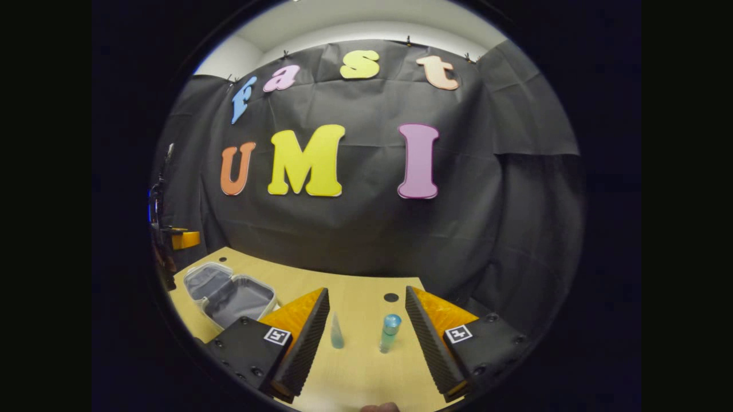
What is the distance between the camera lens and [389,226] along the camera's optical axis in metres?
0.68

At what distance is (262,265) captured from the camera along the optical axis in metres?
0.73

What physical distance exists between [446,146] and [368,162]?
324 millimetres

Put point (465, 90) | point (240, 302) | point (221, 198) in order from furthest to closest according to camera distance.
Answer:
1. point (221, 198)
2. point (465, 90)
3. point (240, 302)

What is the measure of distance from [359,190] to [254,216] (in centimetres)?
56.5

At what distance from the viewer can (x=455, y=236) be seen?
70.5 cm

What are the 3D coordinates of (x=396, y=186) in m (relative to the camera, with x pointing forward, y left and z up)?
(0.646, -0.104, 0.094)

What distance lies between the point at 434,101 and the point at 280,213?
2.883 ft

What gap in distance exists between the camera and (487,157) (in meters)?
0.67

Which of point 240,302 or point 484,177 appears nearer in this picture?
point 240,302

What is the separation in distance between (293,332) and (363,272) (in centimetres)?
70.4

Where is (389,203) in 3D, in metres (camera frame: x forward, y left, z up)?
(0.659, -0.080, 0.023)

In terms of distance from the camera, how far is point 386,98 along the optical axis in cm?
63.7

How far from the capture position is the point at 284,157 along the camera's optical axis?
0.71 metres

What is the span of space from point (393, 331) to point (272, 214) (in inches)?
28.37

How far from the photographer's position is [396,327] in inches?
11.08

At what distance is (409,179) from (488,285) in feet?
2.48

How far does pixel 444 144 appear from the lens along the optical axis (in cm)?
63.0

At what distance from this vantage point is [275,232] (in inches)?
29.61

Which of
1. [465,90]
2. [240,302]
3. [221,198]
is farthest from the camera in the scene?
[221,198]

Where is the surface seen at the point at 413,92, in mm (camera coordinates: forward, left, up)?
(620, -203, 589)

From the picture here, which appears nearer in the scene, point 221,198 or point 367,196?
point 367,196

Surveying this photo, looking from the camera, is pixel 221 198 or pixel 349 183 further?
pixel 221 198
